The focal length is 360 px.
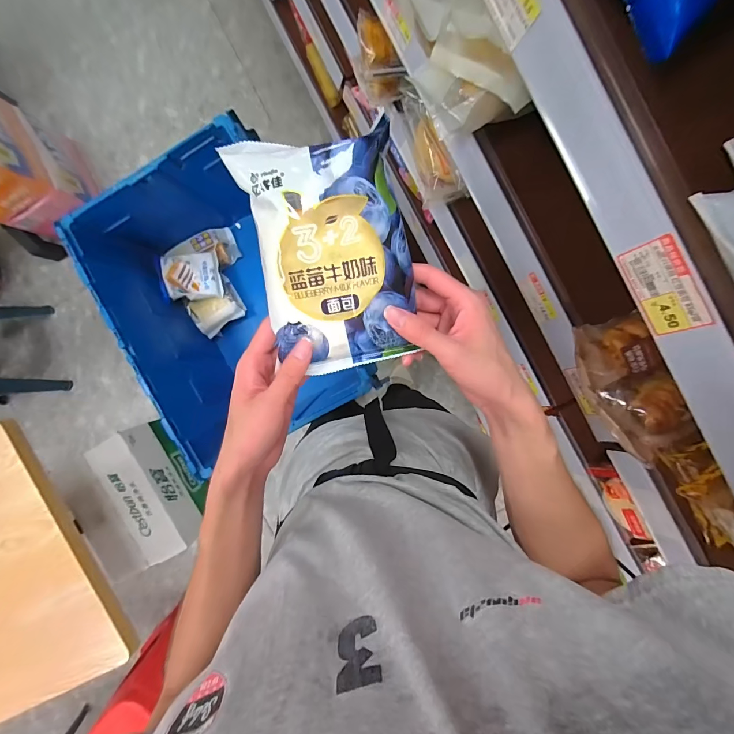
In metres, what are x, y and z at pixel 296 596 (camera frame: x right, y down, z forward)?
(-0.057, 0.187, 0.291)

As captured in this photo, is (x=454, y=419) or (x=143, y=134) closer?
(x=454, y=419)

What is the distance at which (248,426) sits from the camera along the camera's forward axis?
29.3 cm

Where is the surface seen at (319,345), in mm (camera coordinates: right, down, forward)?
(-40, -18, 297)

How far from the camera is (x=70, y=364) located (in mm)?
1471

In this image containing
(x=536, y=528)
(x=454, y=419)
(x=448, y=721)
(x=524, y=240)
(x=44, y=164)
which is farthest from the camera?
(x=44, y=164)

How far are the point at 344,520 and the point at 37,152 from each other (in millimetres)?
1615

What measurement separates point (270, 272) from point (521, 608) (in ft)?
0.958

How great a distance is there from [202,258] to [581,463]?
3.112 feet

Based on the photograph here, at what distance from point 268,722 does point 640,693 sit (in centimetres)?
19.8

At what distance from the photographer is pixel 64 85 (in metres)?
1.360

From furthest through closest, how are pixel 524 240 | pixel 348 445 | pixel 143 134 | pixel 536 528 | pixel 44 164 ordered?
pixel 143 134
pixel 44 164
pixel 348 445
pixel 524 240
pixel 536 528

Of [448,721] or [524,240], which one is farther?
[524,240]

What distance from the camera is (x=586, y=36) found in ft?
0.771

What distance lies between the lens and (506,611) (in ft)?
0.732

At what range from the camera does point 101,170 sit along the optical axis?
1369 millimetres

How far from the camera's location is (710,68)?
236mm

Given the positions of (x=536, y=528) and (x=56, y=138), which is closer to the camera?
(x=536, y=528)

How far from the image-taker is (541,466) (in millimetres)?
332

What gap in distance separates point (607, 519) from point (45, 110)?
2.181 m

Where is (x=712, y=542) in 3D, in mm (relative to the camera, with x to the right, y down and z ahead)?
(397, 202, 411)

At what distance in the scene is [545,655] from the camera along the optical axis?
19.8 cm

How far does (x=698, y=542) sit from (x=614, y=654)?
1.137 feet
